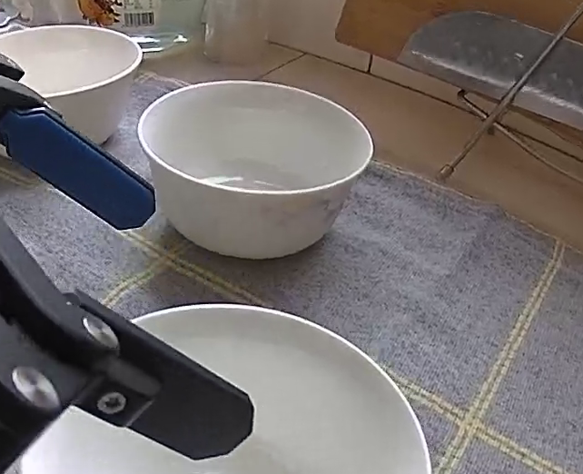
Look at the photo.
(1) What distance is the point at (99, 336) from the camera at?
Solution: 10 cm.
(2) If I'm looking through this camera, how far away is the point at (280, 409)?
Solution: 19 cm.
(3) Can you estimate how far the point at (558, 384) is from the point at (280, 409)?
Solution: 15 cm.
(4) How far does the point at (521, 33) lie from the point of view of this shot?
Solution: 36 cm.
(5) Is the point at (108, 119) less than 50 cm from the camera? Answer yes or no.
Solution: Yes.
